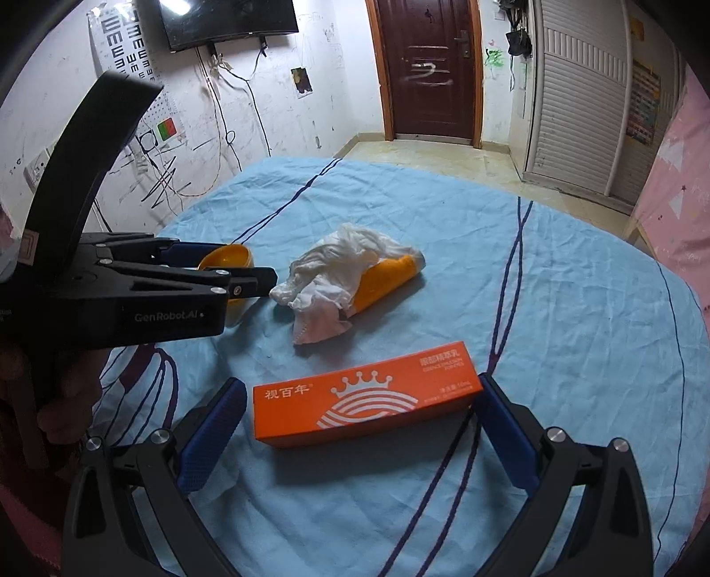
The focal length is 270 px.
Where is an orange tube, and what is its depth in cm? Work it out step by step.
Location: (386, 280)
Edges: (372, 266), (389, 292)
Apparent span = √((389 − 372)² + (292 − 266)²) = 31 px
Physical span ≈ 1.7 cm
Distance = focal length × physical span / apparent span = 270 × 1.7 / 31 = 14.8 cm
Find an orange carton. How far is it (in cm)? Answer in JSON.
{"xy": [366, 400], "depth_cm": 9.7}
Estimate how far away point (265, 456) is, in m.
0.107
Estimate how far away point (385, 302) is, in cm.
15.4
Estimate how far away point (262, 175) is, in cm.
28.1
